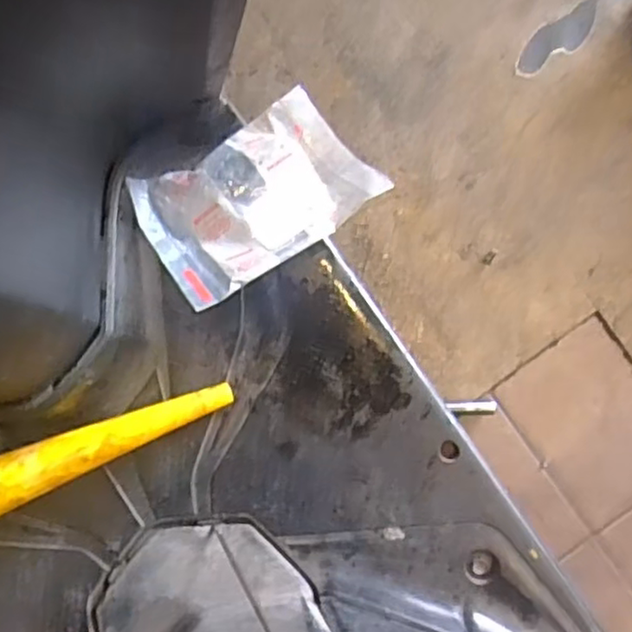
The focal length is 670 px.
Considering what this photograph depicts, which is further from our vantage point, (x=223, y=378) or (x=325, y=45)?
(x=325, y=45)

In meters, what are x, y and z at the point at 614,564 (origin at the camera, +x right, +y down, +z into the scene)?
(0.333, 0.277, 0.754)

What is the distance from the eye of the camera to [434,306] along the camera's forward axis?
72.0 centimetres

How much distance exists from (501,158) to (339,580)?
48.1 cm

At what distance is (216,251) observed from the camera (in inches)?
15.80

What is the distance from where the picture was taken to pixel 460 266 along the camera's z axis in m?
0.72

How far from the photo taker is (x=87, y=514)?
1.405ft

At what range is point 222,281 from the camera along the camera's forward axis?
38.9 cm

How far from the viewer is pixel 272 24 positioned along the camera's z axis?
692mm

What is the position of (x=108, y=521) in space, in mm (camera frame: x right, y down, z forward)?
(-132, 131, 428)

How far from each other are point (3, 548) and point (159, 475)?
0.11 meters

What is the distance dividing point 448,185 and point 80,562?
50.4 cm

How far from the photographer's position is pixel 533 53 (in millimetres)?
719

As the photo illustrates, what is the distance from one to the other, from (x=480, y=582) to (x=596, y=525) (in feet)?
1.29

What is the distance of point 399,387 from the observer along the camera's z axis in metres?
0.43

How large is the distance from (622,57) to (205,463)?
62.1cm

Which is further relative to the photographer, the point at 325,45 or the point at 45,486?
the point at 325,45

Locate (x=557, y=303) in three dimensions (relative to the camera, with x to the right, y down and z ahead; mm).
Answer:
(260, -13, 724)

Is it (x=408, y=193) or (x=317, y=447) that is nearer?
(x=317, y=447)

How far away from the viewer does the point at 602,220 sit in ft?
2.39

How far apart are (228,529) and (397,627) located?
118 mm
